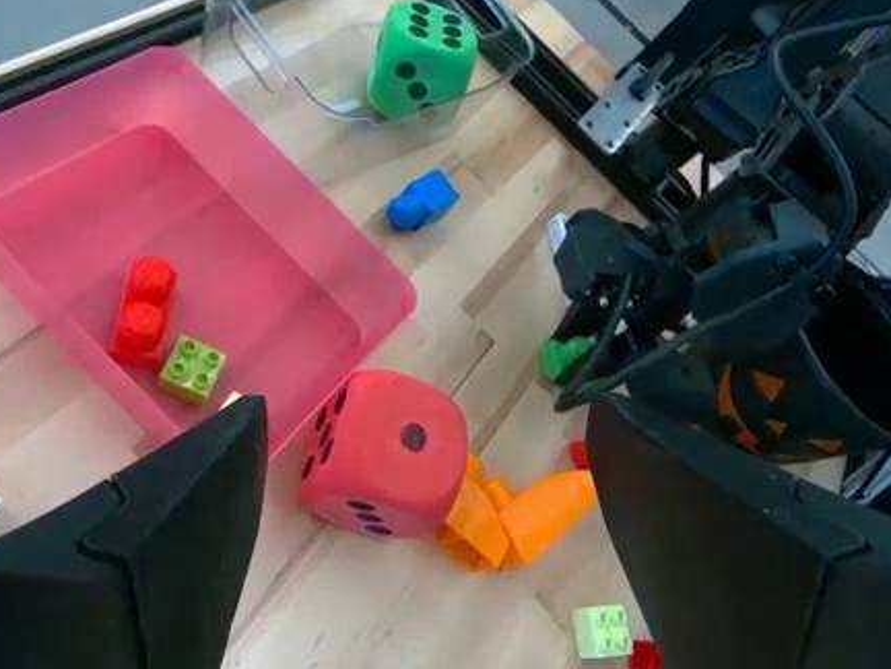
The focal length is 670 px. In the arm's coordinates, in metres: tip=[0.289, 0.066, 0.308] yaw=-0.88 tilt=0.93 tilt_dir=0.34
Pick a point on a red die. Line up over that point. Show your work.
Red die: at (388, 442)
Spot straight below the gripper: (152, 597)
Offset right in the picture ≈ 0.110 m
Offset up in the picture ≈ 0.081 m
Picture right, in the arm's axes = (cos(yaw), sin(yaw)) = (cos(-0.88), sin(-0.88)) = (0.637, -0.771)
Picture up, in the arm's axes = (-sin(yaw), cos(yaw)) = (0.771, 0.637)
Move = offset right × picture right + offset up × picture up = 0.110 × (0.637, -0.771) + 0.081 × (0.771, 0.637) = (0.133, -0.033) m
Target = tip + move = (0.289, 0.066) + (0.133, -0.033) = (0.422, 0.033) m
Length of the move = √(0.133² + (-0.033)²) = 0.137 m
Already lined up (within 0.02 m)? 0.137 ≥ 0.02, so no
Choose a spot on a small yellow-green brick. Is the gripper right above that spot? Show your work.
Small yellow-green brick: at (190, 370)
Spot straight below the gripper: (152, 597)
Offset right in the picture ≈ 0.001 m
Offset up in the picture ≈ 0.128 m
Picture right, in the arm's axes = (cos(yaw), sin(yaw)) = (cos(-0.88), sin(-0.88)) = (0.637, -0.771)
Picture up, in the arm's axes = (-sin(yaw), cos(yaw)) = (0.771, 0.637)
Move = offset right × picture right + offset up × picture up = 0.001 × (0.637, -0.771) + 0.128 × (0.771, 0.637) = (0.099, 0.081) m
Target = tip + move = (0.289, 0.066) + (0.099, 0.081) = (0.388, 0.147) m
Length of the move = √(0.099² + 0.081²) = 0.128 m
Lined up (within 0.02 m)? 0.128 ≥ 0.02, so no
